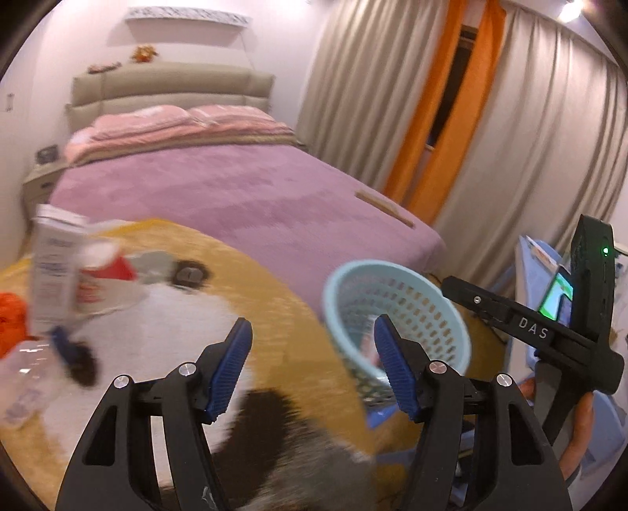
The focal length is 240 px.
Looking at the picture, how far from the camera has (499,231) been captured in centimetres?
131.1

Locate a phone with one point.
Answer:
(557, 299)

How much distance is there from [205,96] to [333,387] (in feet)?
7.301

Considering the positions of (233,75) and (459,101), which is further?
(233,75)

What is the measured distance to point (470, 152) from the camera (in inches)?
52.85

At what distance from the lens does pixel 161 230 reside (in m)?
0.307

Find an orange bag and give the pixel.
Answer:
[12,318]

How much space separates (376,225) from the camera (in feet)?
3.251

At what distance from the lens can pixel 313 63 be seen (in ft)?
6.848

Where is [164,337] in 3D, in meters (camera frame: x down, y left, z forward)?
(0.076, 0.150, 0.200)

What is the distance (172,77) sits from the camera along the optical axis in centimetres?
124.4

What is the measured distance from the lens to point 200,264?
28.5cm

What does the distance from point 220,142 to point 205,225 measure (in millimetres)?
1031

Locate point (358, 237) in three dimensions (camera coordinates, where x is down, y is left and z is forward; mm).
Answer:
(-87, -160, 864)

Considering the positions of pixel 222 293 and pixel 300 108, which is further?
pixel 300 108

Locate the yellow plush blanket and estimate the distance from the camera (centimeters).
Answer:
[275, 283], 29.9 centimeters

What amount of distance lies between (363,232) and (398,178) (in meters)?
1.176

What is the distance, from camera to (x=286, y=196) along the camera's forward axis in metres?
0.974

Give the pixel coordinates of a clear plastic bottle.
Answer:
[24,377]

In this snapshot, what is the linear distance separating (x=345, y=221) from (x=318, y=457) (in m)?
0.850

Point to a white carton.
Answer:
(53,263)
